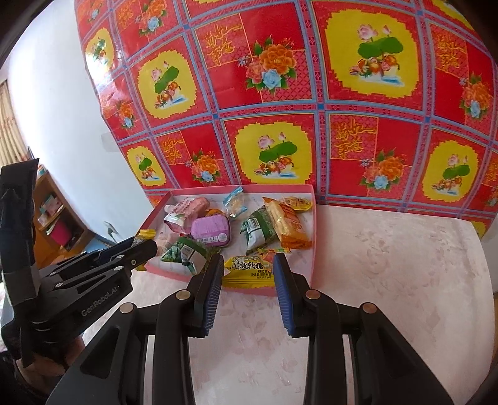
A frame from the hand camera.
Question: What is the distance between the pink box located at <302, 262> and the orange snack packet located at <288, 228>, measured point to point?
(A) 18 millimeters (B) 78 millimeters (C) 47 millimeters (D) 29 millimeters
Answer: C

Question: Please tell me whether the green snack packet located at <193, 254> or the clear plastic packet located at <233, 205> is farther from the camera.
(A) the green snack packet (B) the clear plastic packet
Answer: B

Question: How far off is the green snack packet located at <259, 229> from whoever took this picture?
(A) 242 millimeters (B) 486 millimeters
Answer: A

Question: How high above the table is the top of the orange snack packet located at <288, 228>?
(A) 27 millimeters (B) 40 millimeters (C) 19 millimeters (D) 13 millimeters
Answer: B

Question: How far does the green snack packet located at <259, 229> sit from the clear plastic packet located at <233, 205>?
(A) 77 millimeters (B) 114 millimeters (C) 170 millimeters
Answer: A

